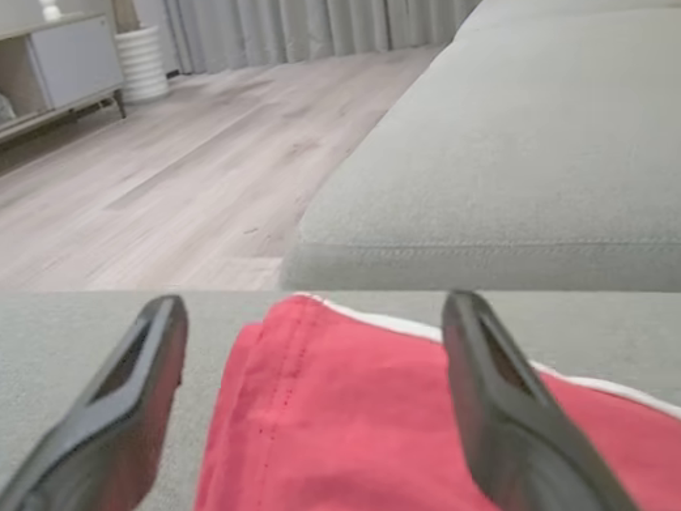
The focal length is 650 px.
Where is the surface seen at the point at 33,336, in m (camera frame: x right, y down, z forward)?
(-0.206, 0.054, 0.419)

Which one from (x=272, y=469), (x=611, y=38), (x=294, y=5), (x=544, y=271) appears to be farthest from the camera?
(x=294, y=5)

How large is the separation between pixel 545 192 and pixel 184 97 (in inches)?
118.93

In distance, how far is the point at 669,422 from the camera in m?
0.21

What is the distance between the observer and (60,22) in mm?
2653

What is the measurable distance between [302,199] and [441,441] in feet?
4.92

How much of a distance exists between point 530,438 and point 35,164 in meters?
2.77

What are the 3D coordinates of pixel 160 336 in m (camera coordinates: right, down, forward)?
(-0.027, 0.012, 0.095)

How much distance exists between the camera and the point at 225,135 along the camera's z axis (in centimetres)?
243.4

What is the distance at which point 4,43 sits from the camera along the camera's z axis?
2.54 metres

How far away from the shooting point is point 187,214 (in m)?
1.70

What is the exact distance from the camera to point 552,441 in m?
0.08

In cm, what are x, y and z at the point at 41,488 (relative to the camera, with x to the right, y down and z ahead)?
(-3.3, 2.6, 6.9)

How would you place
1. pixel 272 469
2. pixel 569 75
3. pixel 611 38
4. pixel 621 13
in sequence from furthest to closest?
pixel 621 13
pixel 611 38
pixel 569 75
pixel 272 469

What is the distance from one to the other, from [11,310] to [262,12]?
11.723 feet

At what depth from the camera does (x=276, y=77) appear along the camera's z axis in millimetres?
3395

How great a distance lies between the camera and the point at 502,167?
0.62 meters

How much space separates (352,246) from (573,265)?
187mm

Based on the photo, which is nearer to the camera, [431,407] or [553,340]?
[431,407]

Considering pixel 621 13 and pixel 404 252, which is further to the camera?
pixel 621 13

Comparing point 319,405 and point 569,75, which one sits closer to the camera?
point 319,405

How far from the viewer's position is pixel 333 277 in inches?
23.27

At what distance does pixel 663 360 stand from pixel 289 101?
259.9 centimetres
